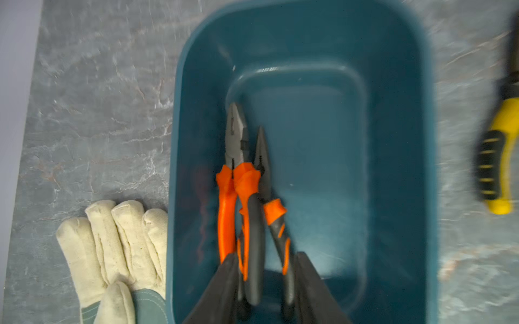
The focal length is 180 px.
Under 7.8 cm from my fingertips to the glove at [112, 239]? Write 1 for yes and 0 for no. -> 0
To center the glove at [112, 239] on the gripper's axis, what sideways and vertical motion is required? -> left 16.0 cm; down 7.1 cm
